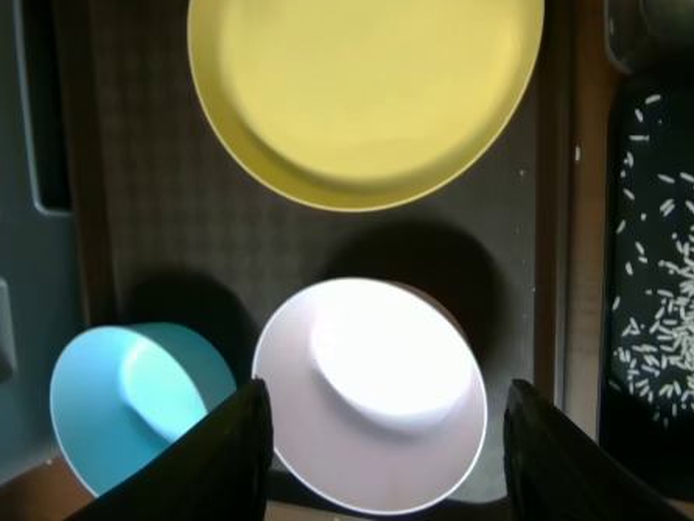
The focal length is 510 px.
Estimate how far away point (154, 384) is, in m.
0.337
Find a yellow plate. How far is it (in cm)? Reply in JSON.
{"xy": [363, 56], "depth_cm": 26.5}
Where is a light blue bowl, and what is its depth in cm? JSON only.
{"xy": [142, 374], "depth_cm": 33.8}
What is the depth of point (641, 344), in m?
0.245
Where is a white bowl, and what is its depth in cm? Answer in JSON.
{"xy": [366, 367], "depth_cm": 28.9}
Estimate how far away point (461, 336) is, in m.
0.222
